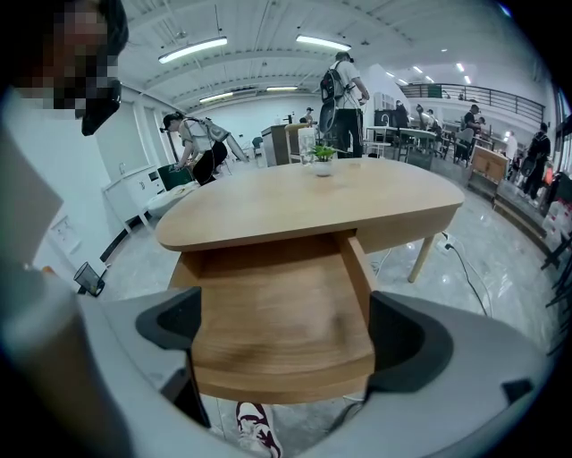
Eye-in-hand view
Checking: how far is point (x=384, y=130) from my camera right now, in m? 2.417
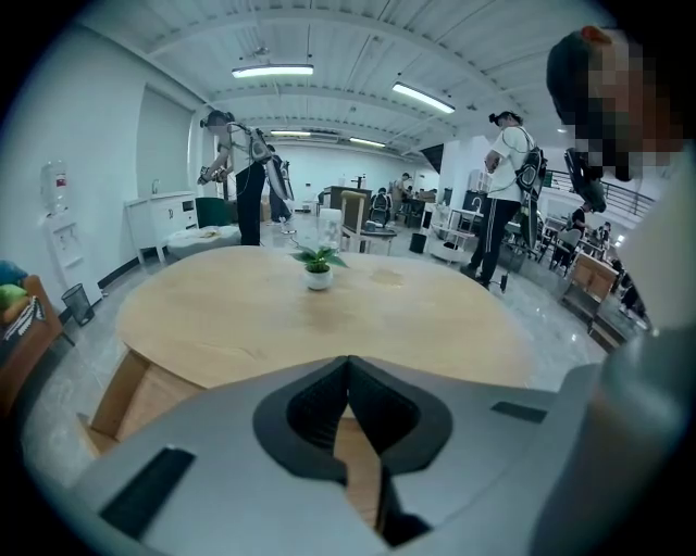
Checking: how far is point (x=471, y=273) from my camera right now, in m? 1.701
